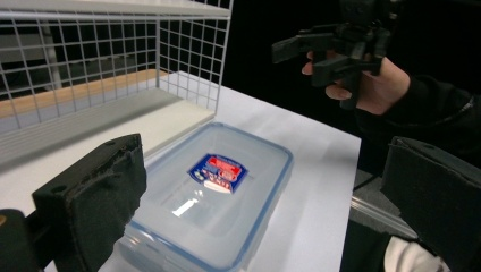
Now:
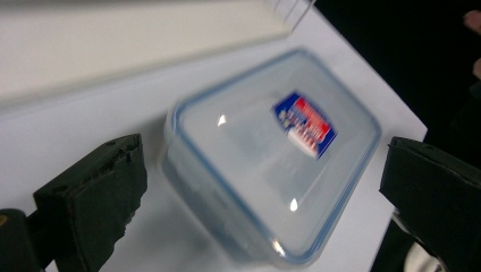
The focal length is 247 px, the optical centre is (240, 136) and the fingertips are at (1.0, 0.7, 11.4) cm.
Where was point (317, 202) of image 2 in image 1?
[236, 224]
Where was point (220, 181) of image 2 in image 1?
[151, 234]
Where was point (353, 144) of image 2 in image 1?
[266, 173]
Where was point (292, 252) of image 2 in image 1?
[221, 267]
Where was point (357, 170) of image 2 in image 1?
[273, 191]
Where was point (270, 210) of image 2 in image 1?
[193, 240]
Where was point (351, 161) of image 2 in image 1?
[265, 186]
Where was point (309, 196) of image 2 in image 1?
[229, 224]
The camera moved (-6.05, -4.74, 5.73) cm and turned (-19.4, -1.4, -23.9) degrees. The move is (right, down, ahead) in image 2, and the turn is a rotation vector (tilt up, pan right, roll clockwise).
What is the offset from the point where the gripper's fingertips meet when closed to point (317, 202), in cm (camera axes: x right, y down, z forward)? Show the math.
In image 1: (236, 224)
Lens distortion: small
With the camera's turn undone = (236, 224) rotated by (19.4, 1.4, 23.9) degrees = (225, 132)
Shift in x = 225 − 317 = -92 px
Pixels from centre = 225 − 240 = -15 px
Depth = (focal length × move right − pixels from centre × move ahead) ÷ shift = (247 × (-6.05) − (-15) × 5.73) ÷ (-92) = (-1494.35 − (-85.95)) ÷ (-92) = -1408.4 ÷ (-92) = 15.3 cm
Right of the camera = (x − centre x) × depth ÷ focal length = (317 − 240) × 15.3 ÷ 247 = 4.8 cm
Down from the camera = (y − centre y) × depth ÷ focal length = (202 − 136) × 15.3 ÷ 247 = 4.1 cm
From the fingertips = (right, down, depth) − fingertips = (4.8, 4.1, 15.3) − (1.0, 0.7, 11.4) = (3.8, 3.4, 3.9) cm
Would the fingertips close on that exact spot? no
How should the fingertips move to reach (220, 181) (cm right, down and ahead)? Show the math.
In image 1: (151, 234)
Lens distortion: small
With the camera's turn undone = (151, 234) rotated by (19.4, 1.4, 23.9) degrees = (148, 108)
Shift in y = 108 − 181 = -73 px
Pixels from centre = 108 − 136 = -28 px
Depth = (focal length × move down − pixels from centre × move ahead) ÷ shift = (247 × (-4.74) − (-28) × 5.73) ÷ (-73) = (-1170.78 − (-160.44)) ÷ (-73) = -1010.34 ÷ (-73) = 13.8 cm
Right of the camera = (x − centre x) × depth ÷ focal length = (220 − 240) × 13.8 ÷ 247 = -1.1 cm
Down from the camera = (y − centre y) × depth ÷ focal length = (181 − 136) × 13.8 ÷ 247 = 2.5 cm
From the fingertips = (right, down, depth) − fingertips = (-1.1, 2.5, 13.8) − (1.0, 0.7, 11.4) = (-2.1, 1.8, 2.4) cm
Would the fingertips close on that exact spot? no
